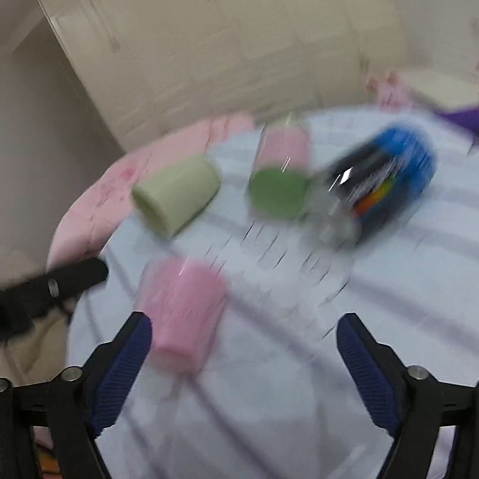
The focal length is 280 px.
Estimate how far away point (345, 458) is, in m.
0.11
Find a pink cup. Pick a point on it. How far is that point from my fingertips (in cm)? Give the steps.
Where the fingertips would meet: pixel (245, 321), depth ≈ 12.9 cm
Pink cup: pixel (183, 293), depth ≈ 18.5 cm
Forward = object depth - fingertip depth = 18.5 - 12.9 = 5.6 cm
Right of the fingertips ≈ -4.2 cm
Down from the fingertips ≈ -0.3 cm
Total distance = √(forward² + right² + down²) = √(5.6² + (-4.2)² + (-0.3)²) = 7.0 cm
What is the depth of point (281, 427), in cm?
13.3
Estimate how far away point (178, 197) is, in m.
0.32
